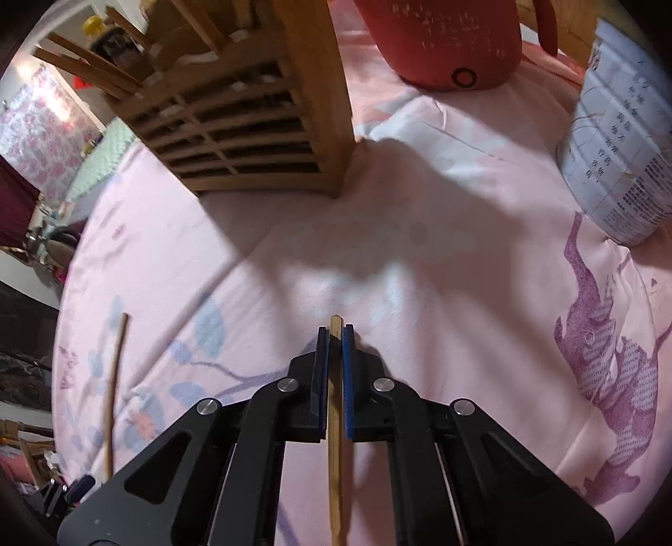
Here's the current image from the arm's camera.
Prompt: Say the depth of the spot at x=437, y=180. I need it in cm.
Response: 15.8

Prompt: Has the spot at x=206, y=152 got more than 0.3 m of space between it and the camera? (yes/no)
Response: No

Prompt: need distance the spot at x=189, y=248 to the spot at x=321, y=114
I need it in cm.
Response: 14.4

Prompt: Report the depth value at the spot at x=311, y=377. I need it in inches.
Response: 3.4

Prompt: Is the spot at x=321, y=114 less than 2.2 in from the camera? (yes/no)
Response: No

